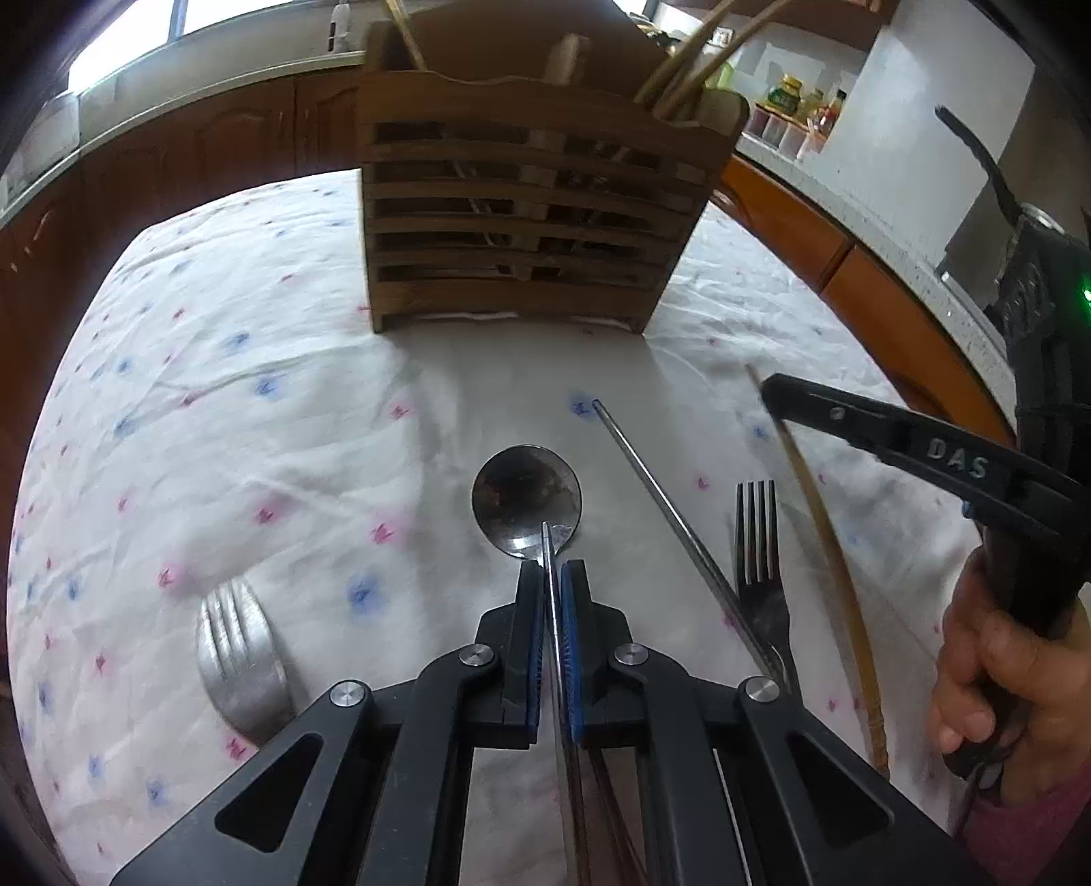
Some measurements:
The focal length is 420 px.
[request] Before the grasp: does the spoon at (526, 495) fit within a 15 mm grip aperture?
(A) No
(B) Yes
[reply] A
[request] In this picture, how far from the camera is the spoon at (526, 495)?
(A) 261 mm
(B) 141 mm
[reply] B
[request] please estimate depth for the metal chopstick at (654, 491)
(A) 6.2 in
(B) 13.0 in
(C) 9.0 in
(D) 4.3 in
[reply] A
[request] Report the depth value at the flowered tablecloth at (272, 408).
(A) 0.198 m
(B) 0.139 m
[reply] B
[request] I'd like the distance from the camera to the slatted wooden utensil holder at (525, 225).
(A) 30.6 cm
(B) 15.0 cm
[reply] B
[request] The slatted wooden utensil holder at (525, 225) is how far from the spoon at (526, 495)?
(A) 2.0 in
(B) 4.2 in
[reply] B
